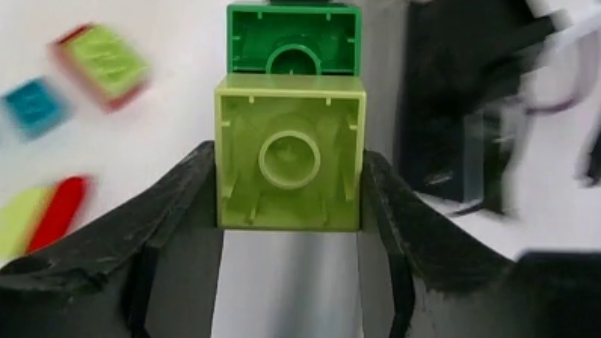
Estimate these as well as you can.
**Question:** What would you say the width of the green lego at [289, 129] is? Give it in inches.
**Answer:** about 1.2 in

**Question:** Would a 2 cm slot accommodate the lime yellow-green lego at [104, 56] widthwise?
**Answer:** no

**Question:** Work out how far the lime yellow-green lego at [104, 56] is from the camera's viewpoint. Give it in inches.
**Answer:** about 16.4 in

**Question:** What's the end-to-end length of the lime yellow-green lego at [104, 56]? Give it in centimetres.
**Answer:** about 5.2 cm

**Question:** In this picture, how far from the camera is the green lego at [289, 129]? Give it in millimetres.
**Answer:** about 128 mm

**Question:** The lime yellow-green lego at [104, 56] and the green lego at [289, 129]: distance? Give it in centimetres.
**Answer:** about 32.4 cm

